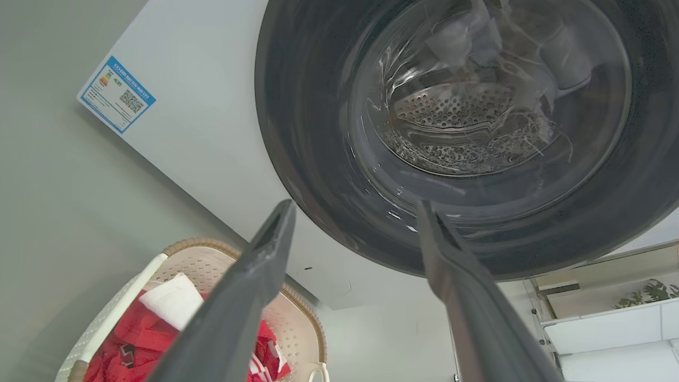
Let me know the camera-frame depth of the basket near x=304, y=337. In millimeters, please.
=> 497 mm
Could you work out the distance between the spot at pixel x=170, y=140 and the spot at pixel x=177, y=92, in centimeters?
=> 8.1 cm
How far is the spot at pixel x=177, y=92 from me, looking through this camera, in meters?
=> 0.394 m
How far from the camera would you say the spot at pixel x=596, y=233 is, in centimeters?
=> 36.5 cm
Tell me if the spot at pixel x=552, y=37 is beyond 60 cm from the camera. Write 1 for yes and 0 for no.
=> 0
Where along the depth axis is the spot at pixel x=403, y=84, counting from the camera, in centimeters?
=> 36.2 cm
